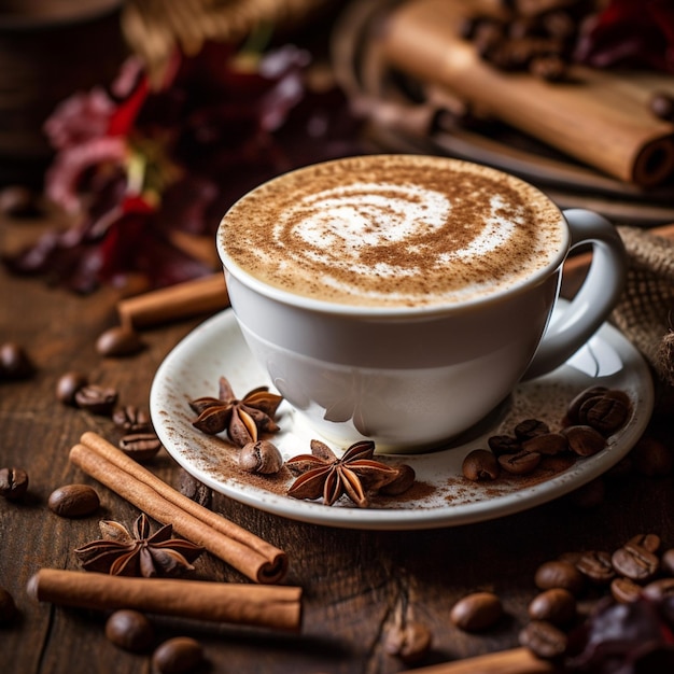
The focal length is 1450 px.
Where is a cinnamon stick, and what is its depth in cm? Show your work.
Pixel: (173, 597)
Edge pixels: (27, 586), (300, 609)
Span in pixels = √((300 - 27)² + (609 - 586)²) = 274 px
Actual span ≈ 7.5 cm
Depth = focal length × actual span / span in pixels = 1450 × 7.5 / 274 = 39.7 cm
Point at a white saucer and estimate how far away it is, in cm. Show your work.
Pixel: (430, 468)
Edge pixels: (154, 425), (636, 438)
Span in pixels = √((636 - 154)² + (438 - 425)²) = 482 px
Actual span ≈ 14.6 cm
Depth = focal length × actual span / span in pixels = 1450 × 14.6 / 482 = 43.9 cm
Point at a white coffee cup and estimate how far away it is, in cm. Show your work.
Pixel: (408, 339)
Edge pixels: (230, 300), (612, 304)
Span in pixels = √((612 - 230)² + (304 - 300)²) = 382 px
Actual span ≈ 11.0 cm
Depth = focal length × actual span / span in pixels = 1450 × 11.0 / 382 = 41.8 cm
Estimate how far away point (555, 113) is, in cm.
58.1
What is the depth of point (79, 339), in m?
0.553
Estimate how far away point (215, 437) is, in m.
0.446
